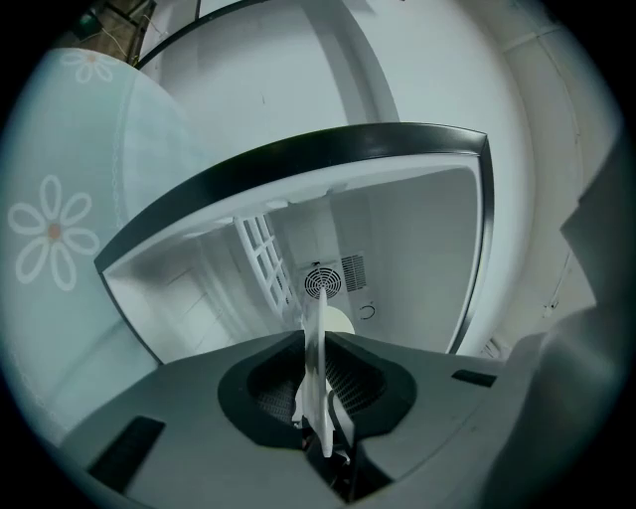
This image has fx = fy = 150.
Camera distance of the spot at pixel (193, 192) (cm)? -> The camera is 6.7 centimetres from the spot at pixel (193, 192).
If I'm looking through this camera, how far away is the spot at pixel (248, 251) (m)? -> 0.123 metres from the camera.
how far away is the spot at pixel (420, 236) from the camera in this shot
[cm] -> That's 15.3 centimetres.
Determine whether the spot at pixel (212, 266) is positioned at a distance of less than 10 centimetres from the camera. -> no
